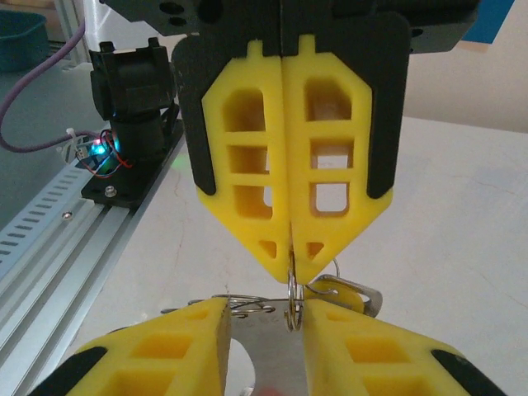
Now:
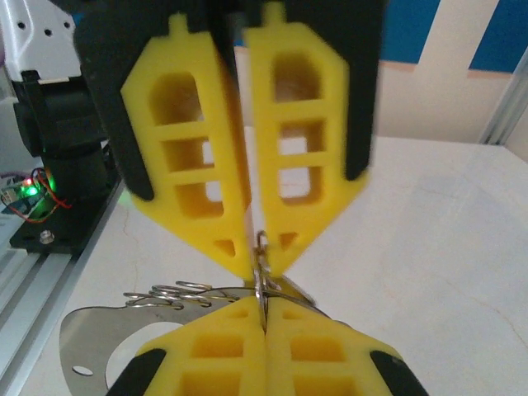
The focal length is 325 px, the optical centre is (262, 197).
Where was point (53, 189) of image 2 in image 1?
[117, 149]
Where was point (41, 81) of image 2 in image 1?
[115, 51]
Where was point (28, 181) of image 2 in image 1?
[97, 140]
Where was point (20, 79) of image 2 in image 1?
[98, 49]
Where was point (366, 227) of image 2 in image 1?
[409, 214]
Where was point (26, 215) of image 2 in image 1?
[95, 171]
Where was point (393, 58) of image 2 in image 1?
[466, 37]
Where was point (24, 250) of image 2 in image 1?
[92, 200]
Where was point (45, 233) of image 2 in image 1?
[109, 187]
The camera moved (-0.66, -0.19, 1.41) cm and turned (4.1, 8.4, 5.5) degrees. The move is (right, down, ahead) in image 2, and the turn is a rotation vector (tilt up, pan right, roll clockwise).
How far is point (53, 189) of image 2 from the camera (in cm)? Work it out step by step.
In image 1: (117, 149)
Lens distortion: small
Without the rotation = (117, 149) rotated by (-4.1, -8.4, -5.5) degrees = (53, 187)
Disparity in y = 187 - 189 = -2 px, too small to triangulate
Estimated depth: about 36.4 cm
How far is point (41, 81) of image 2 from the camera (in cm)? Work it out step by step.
In image 1: (115, 51)
Lens distortion: small
Without the rotation = (115, 51) rotated by (-4.1, -8.4, -5.5) degrees = (45, 85)
Disparity in x = 45 - 41 = 4 px, too small to triangulate
Estimated depth: about 28.3 cm
